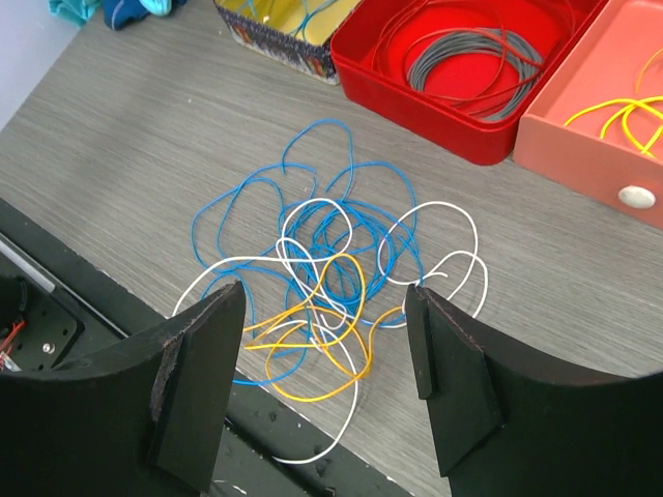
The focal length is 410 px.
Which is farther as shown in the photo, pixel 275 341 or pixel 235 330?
pixel 275 341

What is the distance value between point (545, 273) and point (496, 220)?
57mm

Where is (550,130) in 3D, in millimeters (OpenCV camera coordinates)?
(155, -83, 286)

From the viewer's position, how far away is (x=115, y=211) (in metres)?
0.45

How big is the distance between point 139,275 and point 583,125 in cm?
43.7

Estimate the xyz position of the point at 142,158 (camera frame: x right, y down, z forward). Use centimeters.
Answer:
(-22.0, -10.3, 46.6)

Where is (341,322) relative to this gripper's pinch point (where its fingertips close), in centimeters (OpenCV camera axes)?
(1.0, 4.4, 19.0)

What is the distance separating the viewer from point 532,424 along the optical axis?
0.06 metres

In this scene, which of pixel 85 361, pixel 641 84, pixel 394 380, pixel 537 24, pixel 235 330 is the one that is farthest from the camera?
pixel 537 24

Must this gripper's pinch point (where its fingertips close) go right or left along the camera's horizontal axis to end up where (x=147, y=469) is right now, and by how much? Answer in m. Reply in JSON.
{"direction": "left", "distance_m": 0.032}

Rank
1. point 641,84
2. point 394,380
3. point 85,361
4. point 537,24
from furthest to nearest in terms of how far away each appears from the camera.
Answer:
point 537,24, point 641,84, point 394,380, point 85,361

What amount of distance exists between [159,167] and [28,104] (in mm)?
277

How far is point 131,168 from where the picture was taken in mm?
466

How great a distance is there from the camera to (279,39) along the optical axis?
0.41m

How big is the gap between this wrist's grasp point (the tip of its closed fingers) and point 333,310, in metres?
0.20

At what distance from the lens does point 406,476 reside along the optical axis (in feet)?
0.95

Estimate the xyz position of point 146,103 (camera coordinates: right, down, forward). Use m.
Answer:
(-0.230, -0.179, 0.496)

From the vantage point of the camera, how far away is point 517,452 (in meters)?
0.07

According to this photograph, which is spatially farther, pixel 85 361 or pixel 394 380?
pixel 394 380

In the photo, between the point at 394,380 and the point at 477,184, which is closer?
the point at 394,380

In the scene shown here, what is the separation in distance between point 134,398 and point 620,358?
0.32 m

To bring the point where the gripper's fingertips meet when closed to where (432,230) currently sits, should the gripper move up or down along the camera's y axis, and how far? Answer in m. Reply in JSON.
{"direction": "up", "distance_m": 0.033}

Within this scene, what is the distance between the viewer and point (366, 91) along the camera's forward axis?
1.236 feet

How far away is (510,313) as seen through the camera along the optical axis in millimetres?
307

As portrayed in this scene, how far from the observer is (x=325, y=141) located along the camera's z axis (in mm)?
405

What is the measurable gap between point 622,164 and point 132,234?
0.44 m

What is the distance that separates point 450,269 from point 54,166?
1.619 ft
